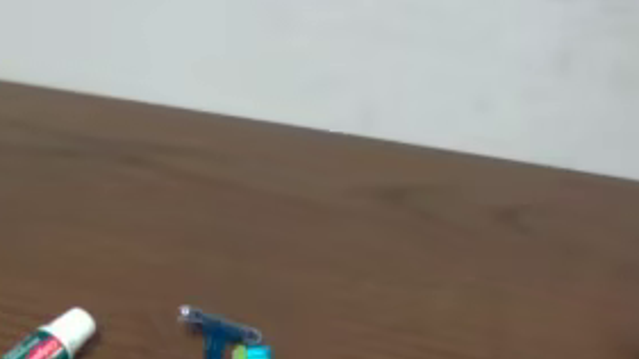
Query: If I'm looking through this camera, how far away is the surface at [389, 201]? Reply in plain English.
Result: Depth: 20.9 inches.
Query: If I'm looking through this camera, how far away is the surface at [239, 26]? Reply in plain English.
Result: Depth: 23.8 inches.
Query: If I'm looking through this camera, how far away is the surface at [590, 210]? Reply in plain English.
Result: Depth: 21.5 inches.
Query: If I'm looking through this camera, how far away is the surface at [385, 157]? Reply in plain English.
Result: Depth: 23.4 inches.
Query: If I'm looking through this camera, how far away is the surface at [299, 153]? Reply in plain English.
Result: Depth: 23.2 inches.
